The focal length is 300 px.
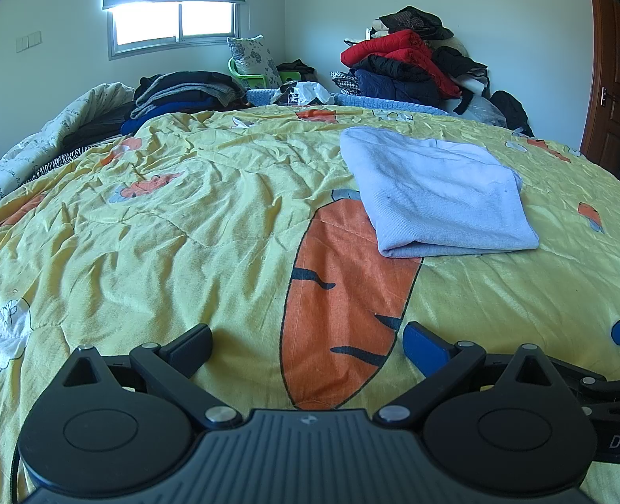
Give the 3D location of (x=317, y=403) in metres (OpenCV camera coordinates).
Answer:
(0.003, 0.063, 0.113)

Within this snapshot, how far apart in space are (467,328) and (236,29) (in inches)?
102.34

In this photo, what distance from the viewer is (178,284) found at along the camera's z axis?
0.168 m

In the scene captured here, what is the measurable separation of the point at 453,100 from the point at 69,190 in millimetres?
1745

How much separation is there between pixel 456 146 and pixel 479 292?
21.7 cm

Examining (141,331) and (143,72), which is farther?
(143,72)

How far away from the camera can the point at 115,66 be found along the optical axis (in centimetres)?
128.6

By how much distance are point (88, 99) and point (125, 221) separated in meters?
0.863

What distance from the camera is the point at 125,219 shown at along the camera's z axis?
233 millimetres

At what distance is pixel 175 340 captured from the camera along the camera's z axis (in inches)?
4.14

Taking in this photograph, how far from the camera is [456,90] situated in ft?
4.391

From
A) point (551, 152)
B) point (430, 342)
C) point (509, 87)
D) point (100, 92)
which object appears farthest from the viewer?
point (509, 87)

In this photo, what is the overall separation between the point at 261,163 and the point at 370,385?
0.903ft

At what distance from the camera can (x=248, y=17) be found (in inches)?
72.80

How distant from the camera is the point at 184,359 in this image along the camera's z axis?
0.333ft

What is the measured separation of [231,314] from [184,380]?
83 millimetres

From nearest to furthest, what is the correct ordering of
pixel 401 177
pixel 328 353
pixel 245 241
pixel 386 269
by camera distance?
pixel 328 353, pixel 386 269, pixel 245 241, pixel 401 177

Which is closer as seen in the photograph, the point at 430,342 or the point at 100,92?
the point at 430,342

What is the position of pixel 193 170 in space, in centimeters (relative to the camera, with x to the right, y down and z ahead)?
(-13.9, -9.7, 32.3)

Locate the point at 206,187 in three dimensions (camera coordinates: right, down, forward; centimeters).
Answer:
(-10.3, -6.4, 27.6)

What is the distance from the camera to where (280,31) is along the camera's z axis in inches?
85.08

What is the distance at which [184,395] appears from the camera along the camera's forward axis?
63 mm
